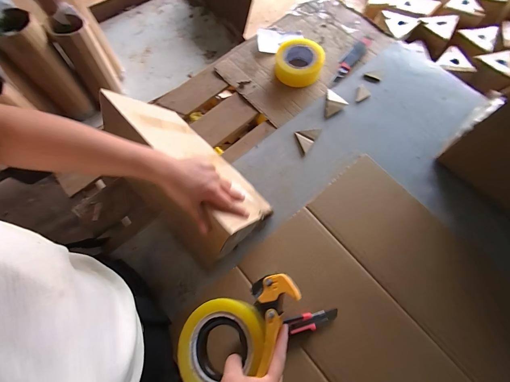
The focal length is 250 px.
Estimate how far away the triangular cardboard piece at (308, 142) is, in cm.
61.7
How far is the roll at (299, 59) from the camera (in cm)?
67.2
